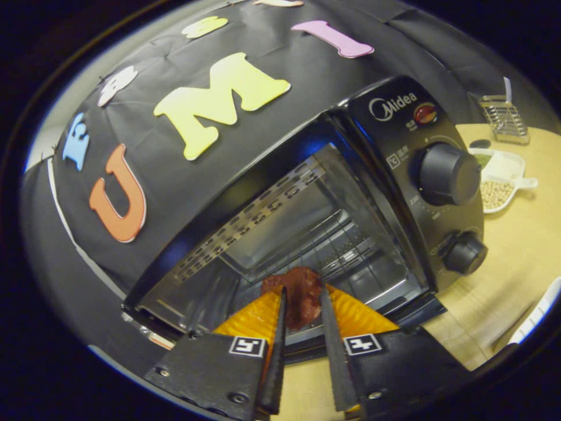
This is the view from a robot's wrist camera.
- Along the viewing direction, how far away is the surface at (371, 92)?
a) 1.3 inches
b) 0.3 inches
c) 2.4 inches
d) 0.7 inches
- c
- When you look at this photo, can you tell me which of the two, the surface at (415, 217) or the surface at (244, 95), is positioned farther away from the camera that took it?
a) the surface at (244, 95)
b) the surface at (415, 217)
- a
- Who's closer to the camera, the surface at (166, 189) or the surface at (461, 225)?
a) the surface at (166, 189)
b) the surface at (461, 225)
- b
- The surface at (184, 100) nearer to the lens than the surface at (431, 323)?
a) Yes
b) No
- b
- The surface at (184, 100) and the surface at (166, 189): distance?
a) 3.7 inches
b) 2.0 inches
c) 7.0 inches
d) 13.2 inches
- d
